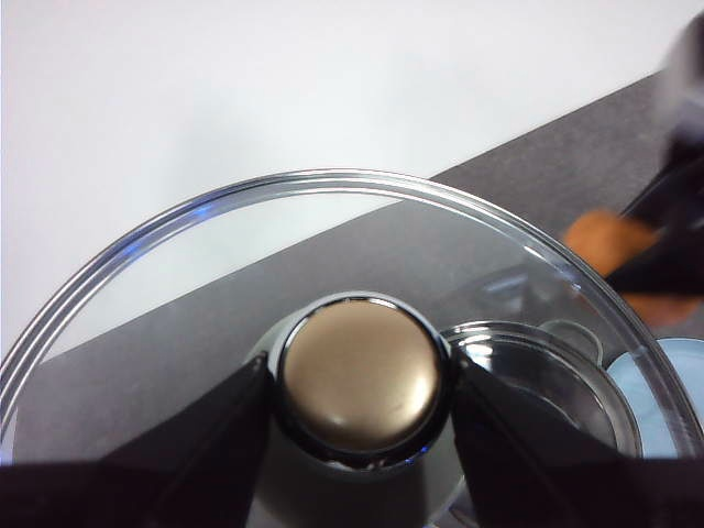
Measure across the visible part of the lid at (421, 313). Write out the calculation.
True size ≈ 19.5 cm
Edge pixels: (35, 318), (630, 311)
Size in the image = √((630 - 35)² + (318 - 311)²) = 595 px
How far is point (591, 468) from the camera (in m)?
0.065
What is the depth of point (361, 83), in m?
0.788
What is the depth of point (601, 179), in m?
0.867
